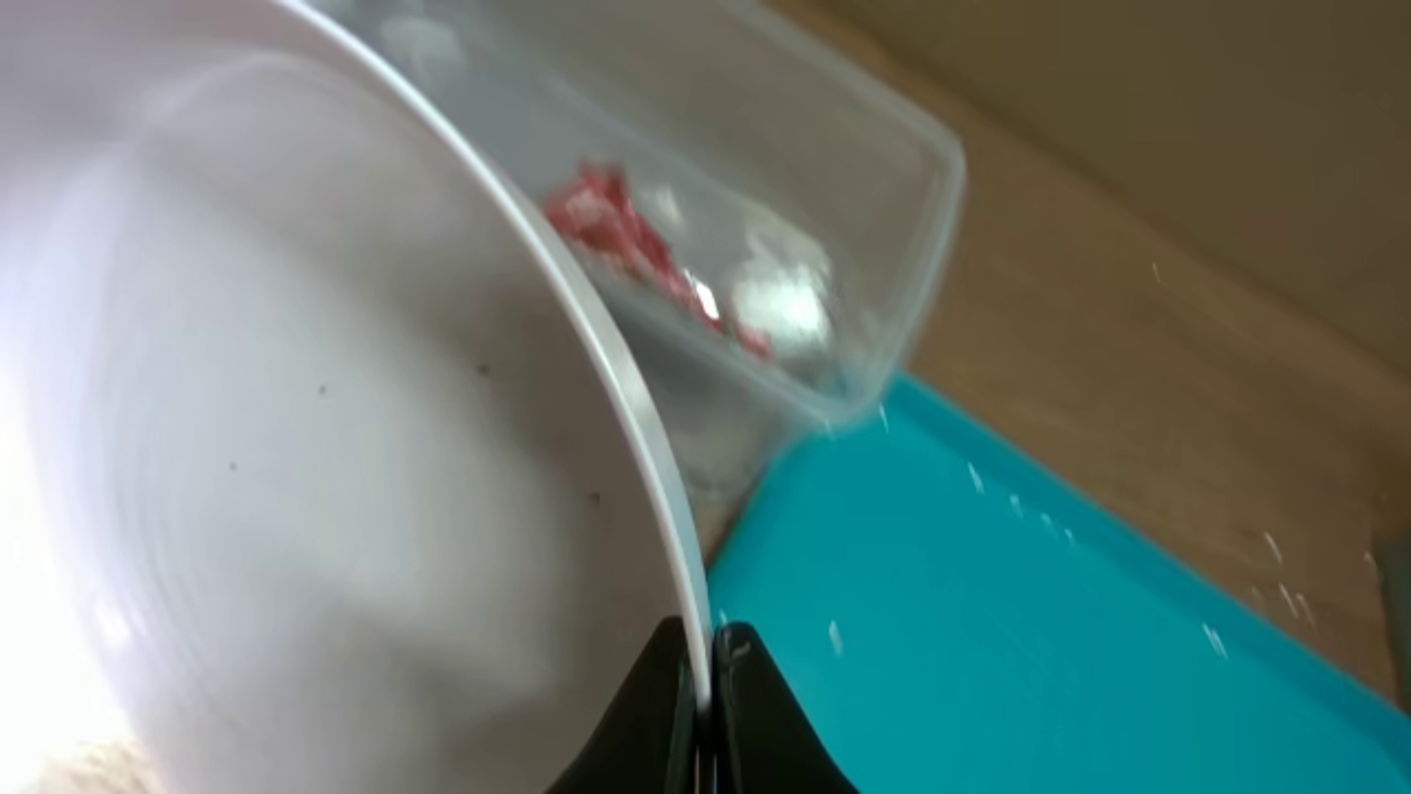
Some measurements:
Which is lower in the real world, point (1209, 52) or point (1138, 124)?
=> point (1138, 124)
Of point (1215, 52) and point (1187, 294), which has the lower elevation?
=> point (1187, 294)
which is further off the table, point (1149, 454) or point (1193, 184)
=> point (1193, 184)
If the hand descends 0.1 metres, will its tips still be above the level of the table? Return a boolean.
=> true
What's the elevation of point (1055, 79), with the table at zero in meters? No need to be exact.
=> 0.04
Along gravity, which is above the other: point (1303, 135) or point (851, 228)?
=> point (1303, 135)
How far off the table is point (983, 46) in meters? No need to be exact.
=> 0.04
